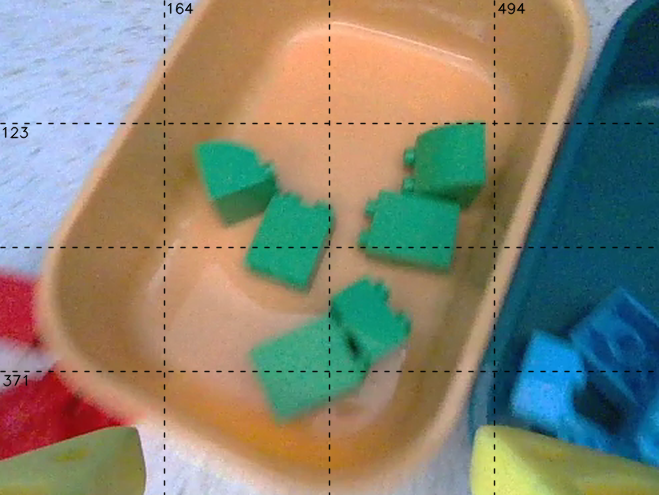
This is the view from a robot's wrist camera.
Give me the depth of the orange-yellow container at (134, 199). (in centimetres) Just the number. 22.8
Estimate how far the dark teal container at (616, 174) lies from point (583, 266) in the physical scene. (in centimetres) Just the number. 5.2
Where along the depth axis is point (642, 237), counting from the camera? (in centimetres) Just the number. 25.1
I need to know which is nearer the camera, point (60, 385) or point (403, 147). point (60, 385)
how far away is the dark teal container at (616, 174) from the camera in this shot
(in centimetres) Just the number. 26.2
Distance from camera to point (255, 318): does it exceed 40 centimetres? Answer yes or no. no
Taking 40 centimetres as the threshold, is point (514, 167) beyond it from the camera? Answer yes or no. no
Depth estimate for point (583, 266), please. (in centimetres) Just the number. 24.7
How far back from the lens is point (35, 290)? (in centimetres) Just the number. 22.7
